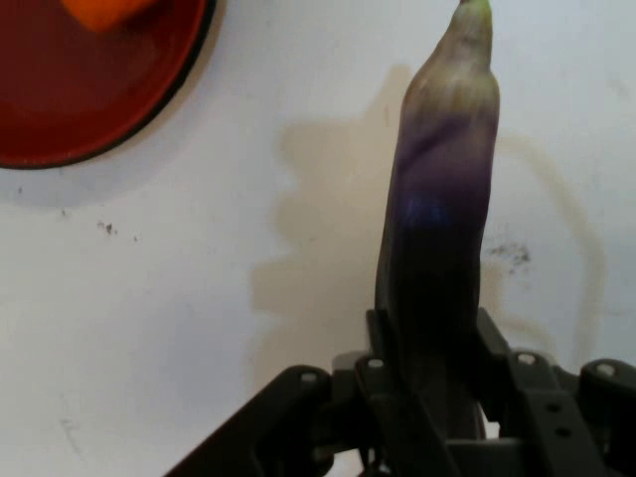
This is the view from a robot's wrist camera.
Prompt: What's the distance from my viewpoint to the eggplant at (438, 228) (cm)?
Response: 16.1

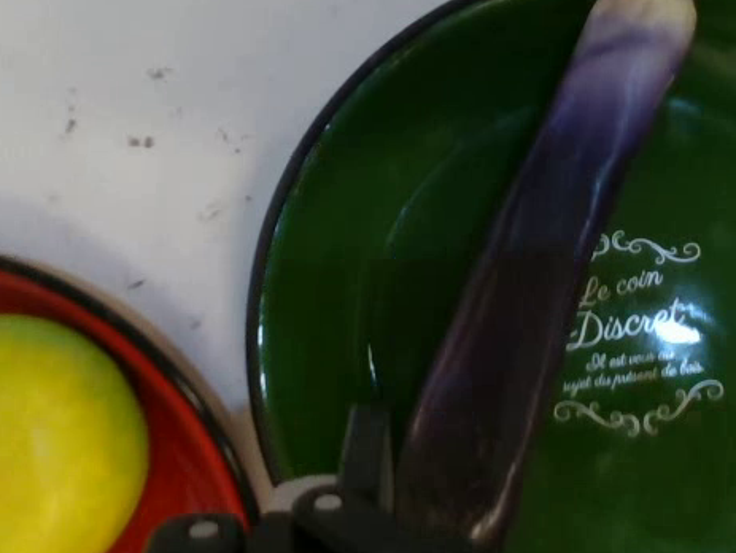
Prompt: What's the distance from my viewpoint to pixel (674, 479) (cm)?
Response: 30.3

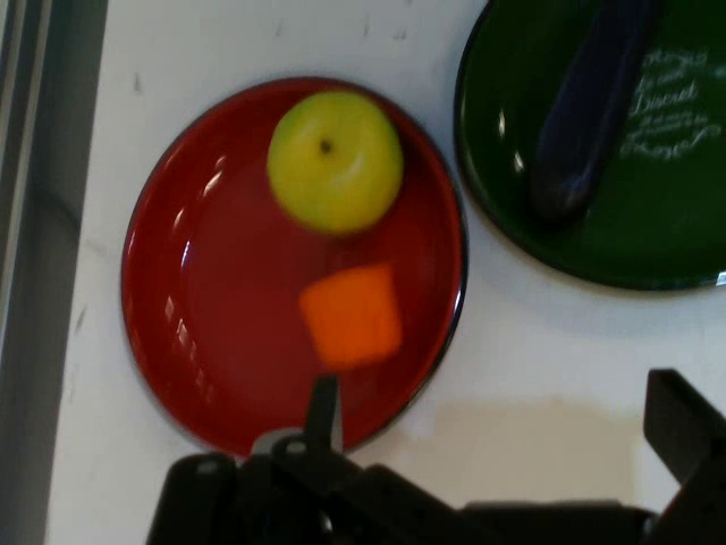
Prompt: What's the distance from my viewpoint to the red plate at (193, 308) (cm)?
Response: 48.9

